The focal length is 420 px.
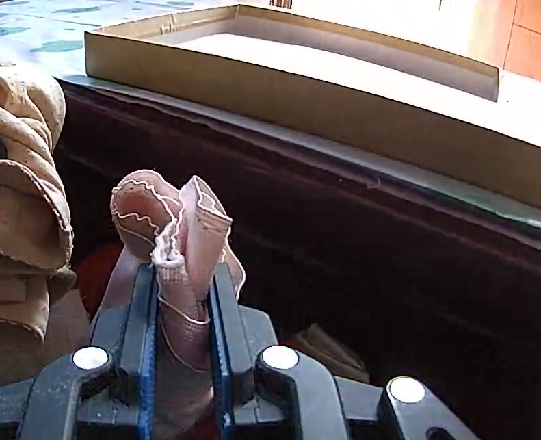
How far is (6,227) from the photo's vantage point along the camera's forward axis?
14.7cm

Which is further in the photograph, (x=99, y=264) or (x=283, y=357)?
(x=99, y=264)

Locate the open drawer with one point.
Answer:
(310,312)

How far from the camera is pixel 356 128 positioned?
0.191m

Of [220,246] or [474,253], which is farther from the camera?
[474,253]

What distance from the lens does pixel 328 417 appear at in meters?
0.066

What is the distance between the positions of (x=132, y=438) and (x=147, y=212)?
0.068 metres

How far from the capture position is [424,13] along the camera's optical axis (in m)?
1.281

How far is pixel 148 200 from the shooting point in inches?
4.62

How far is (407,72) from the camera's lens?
379 millimetres

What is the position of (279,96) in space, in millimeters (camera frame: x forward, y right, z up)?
(196, 5, 58)

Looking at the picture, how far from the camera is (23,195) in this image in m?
0.154

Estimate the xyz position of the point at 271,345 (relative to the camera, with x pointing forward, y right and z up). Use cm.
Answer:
(8.7, 0.1, -2.7)

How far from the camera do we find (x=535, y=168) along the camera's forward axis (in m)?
0.169

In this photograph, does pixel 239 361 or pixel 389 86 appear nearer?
pixel 239 361

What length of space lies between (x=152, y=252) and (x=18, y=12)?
1.792 ft

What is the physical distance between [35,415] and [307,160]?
0.148 meters

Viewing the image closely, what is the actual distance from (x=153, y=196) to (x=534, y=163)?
167 millimetres
